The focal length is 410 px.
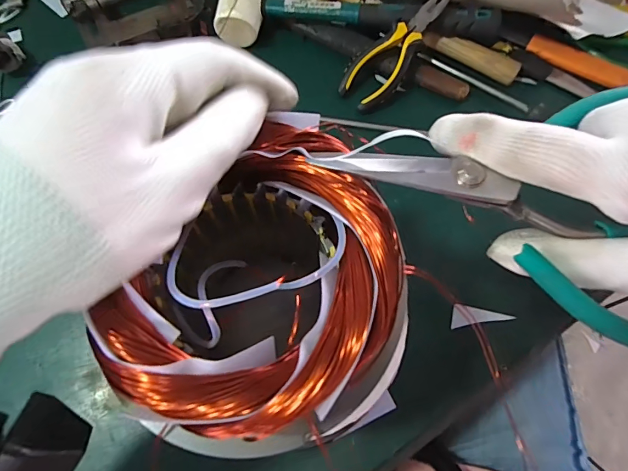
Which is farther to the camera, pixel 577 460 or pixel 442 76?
pixel 577 460

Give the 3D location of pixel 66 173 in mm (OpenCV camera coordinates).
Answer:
(-76, -19, 123)

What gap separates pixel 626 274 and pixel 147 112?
180mm

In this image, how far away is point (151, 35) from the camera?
420mm

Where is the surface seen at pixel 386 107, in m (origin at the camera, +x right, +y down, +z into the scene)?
(0.076, -0.137, 0.431)

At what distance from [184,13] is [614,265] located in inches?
17.54

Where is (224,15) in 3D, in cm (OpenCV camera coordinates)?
(-9.3, -22.8, 41.4)

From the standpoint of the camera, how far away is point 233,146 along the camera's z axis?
15.5cm

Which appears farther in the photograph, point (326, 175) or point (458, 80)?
point (458, 80)

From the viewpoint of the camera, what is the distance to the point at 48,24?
45.9cm

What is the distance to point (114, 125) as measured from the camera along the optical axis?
13.0 centimetres

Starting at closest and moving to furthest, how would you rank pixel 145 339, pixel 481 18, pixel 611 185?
pixel 611 185 → pixel 145 339 → pixel 481 18

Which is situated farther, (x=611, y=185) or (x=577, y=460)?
(x=577, y=460)

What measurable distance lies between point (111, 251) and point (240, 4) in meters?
0.371

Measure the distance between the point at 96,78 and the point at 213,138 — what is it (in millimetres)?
42

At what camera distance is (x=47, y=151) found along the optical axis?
125 millimetres

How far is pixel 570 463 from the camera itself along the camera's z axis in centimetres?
48.0

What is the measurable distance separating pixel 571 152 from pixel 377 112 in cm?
31.1

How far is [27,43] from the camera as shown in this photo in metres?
0.447

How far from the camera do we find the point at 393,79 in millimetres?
404

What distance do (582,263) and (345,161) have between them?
0.101 metres

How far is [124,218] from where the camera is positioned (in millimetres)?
131

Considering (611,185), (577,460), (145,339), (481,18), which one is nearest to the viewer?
(611,185)
